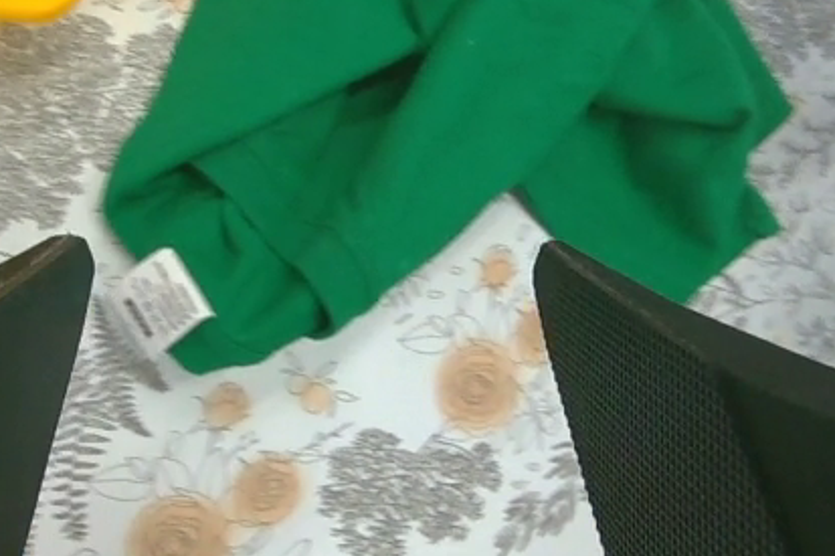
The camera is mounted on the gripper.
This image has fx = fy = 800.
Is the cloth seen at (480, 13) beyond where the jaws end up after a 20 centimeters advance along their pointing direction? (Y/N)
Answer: N
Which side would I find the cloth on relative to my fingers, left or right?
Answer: right
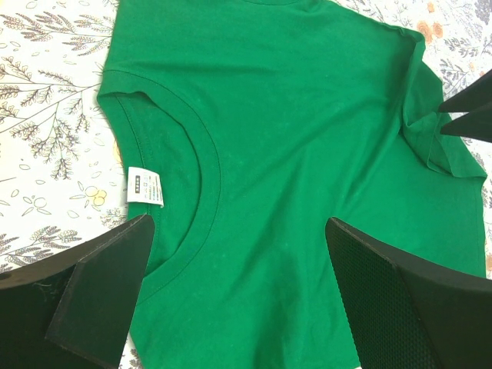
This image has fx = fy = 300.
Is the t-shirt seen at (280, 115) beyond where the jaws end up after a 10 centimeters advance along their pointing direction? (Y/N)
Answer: Y
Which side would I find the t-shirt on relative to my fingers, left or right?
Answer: right
